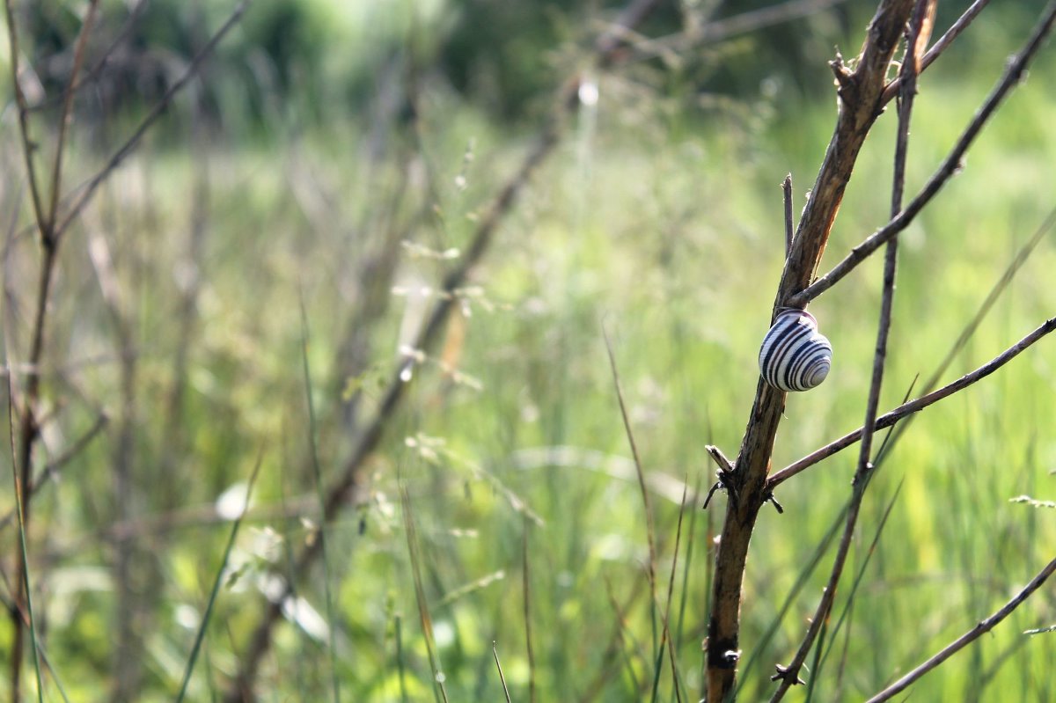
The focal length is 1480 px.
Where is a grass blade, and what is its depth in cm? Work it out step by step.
Pixel: (216, 585)
Opposite edges: (179, 701), (260, 456)
Size in the image = sqrt((260 - 179)^2 + (701 - 456)^2) = 258 px
Actual size ≈ 8.0 cm
Distance = focal length * actual size / size in the image = 1480 * 8.0 / 258 = 45.9 cm
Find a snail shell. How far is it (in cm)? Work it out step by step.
Pixel: (795, 353)
Opposite edges: (794, 390), (796, 311)
Size in the image = sqrt((796 - 794)^2 + (390 - 311)^2) = 79 px
Actual size ≈ 1.9 cm
Distance = focal length * actual size / size in the image = 1480 * 1.9 / 79 = 35.6 cm
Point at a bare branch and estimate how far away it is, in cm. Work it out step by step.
Pixel: (788, 215)
Opposite edges: (787, 258), (788, 174)
Size in the image = sqrt((788 - 787)^2 + (258 - 174)^2) = 84 px
Actual size ≈ 2.1 cm
Distance = focal length * actual size / size in the image = 1480 * 2.1 / 84 = 37.0 cm
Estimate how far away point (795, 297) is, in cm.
36.2
